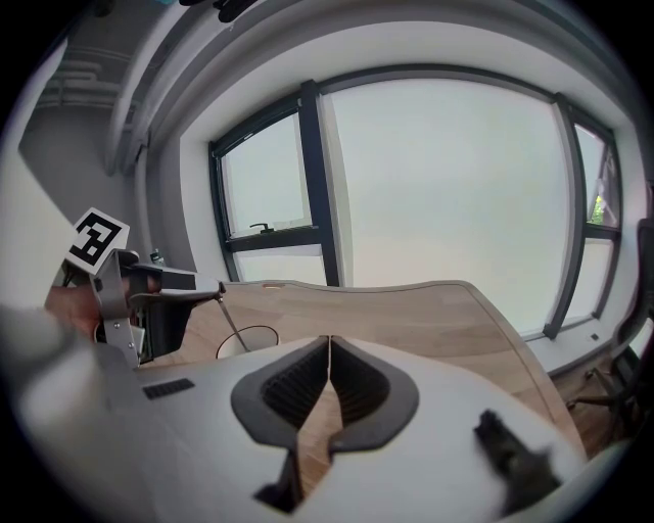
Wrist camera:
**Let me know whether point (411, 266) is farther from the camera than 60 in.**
nope

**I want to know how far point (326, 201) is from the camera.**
It's roughly 73.9 cm from the lens.

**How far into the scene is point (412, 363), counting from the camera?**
6.9 cm or so.

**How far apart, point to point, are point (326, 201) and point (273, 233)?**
Around 43.5 cm.

